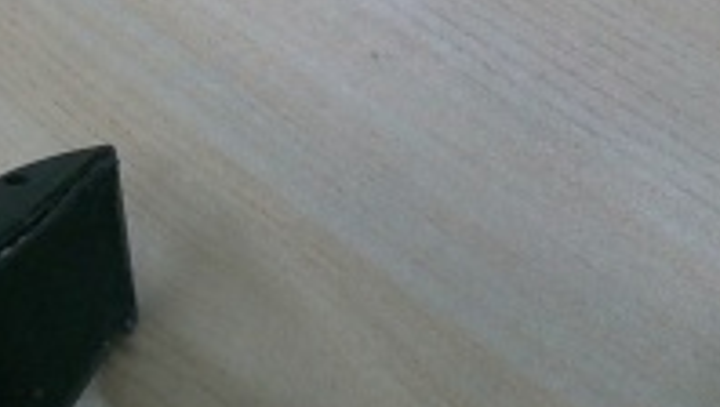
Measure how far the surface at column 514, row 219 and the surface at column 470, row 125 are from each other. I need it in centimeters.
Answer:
1.5 centimeters
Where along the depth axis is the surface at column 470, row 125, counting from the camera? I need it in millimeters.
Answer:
110 millimeters
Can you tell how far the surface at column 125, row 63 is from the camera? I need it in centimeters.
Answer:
11.9 centimeters
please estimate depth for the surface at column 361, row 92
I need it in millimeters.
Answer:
114 millimeters
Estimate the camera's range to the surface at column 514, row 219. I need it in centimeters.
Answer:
10.5 centimeters
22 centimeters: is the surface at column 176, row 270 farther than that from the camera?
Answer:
no
